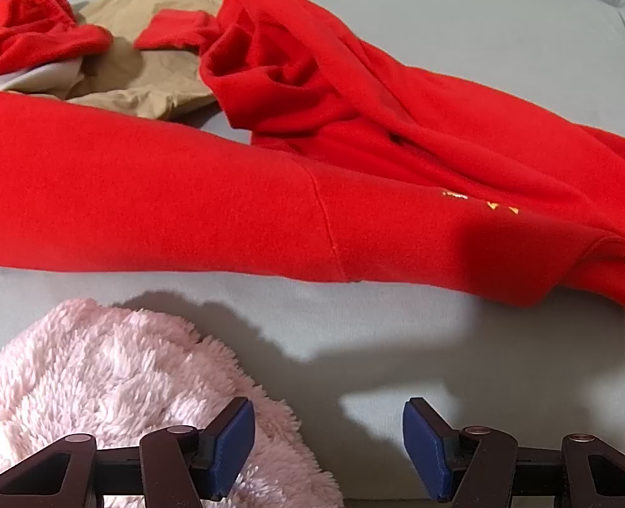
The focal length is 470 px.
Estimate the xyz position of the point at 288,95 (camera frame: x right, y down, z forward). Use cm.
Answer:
(-1.6, -10.3, 29.8)

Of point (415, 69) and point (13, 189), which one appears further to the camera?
point (415, 69)

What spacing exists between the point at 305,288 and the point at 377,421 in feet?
0.276

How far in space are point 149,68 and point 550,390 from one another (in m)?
0.390

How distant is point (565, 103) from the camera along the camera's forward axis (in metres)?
0.390

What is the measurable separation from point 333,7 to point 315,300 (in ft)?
1.122

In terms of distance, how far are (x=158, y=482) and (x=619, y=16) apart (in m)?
0.732

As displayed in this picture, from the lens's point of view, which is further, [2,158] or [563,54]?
[563,54]

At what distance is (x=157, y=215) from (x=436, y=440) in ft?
0.535

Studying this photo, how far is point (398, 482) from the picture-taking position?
22.2cm

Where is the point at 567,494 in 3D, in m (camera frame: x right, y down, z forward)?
(0.049, 0.045, 0.073)

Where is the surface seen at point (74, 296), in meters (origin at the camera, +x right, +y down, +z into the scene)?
(-0.143, 0.022, 0.259)

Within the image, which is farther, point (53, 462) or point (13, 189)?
point (13, 189)

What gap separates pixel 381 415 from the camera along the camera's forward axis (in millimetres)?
236

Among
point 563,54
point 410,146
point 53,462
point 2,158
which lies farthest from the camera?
point 563,54

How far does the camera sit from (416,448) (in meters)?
0.118

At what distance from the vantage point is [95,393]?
0.511ft

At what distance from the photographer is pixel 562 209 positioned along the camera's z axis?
0.845 ft

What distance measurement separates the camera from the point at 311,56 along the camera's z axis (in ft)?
1.031

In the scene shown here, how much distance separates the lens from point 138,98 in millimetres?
301

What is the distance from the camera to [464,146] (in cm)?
27.9

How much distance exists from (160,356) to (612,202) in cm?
29.6

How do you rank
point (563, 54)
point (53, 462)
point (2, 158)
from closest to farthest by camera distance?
point (53, 462) < point (2, 158) < point (563, 54)
